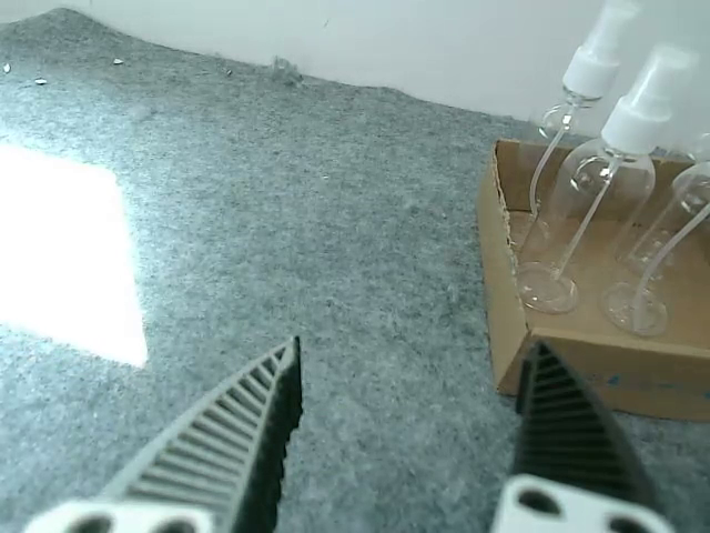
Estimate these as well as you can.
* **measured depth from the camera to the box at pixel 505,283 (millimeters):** 255
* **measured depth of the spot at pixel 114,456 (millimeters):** 216
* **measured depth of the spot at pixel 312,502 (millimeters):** 209
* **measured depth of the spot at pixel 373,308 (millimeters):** 285
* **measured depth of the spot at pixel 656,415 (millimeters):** 247
